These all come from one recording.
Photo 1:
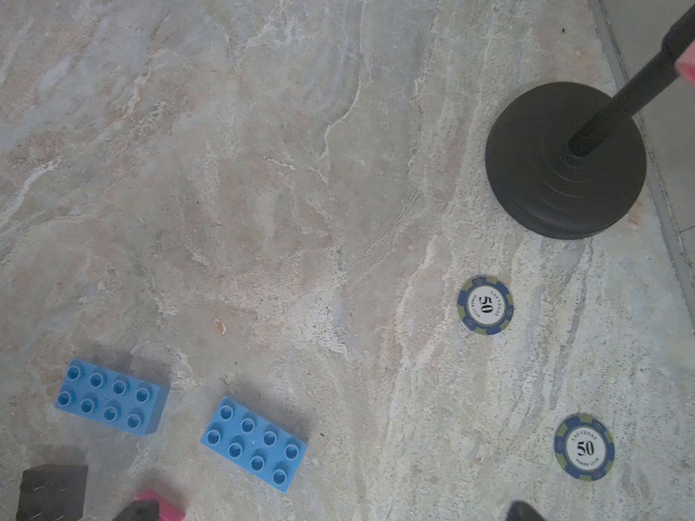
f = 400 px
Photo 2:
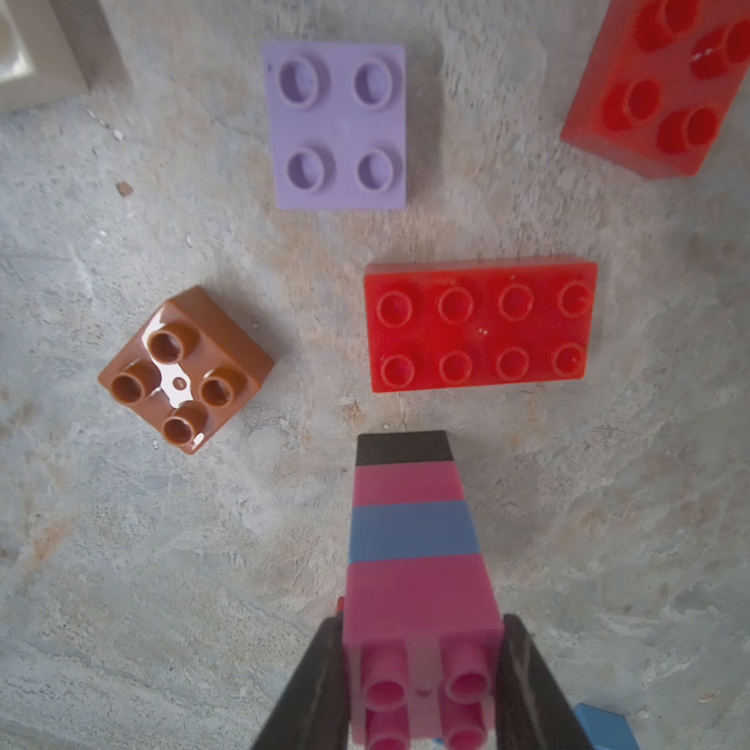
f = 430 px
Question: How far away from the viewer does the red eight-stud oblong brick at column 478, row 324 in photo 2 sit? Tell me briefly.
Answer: Estimated at 10.5 cm.

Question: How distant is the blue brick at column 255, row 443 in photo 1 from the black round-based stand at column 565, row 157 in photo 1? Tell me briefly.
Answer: About 28.8 cm.

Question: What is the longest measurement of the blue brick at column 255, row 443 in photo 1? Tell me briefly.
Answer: around 6.3 cm

